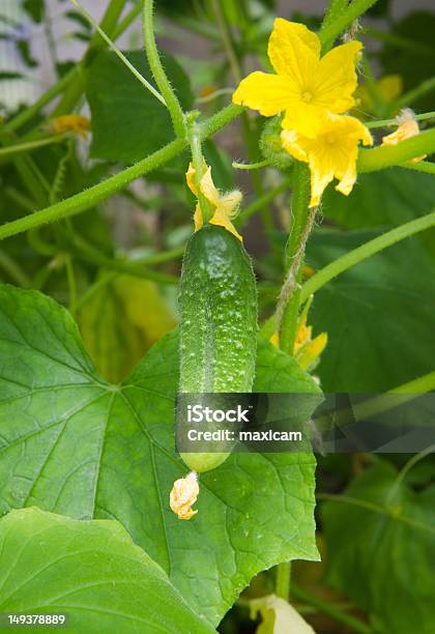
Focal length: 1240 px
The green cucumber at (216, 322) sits 52.5 centimetres from the camera.
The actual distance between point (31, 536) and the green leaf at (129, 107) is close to 32.2 centimetres.
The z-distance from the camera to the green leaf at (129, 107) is 75.5 centimetres.
